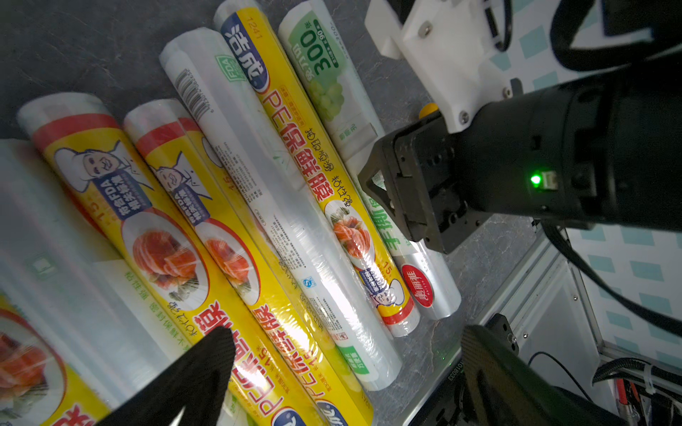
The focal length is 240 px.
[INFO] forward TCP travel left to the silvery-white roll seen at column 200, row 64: 0.119 m.
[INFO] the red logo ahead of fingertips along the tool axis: 0.121 m.
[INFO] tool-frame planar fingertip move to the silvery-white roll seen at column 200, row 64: 0.095 m to the left, 0.096 m up.
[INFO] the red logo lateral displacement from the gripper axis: 0.072 m to the right.
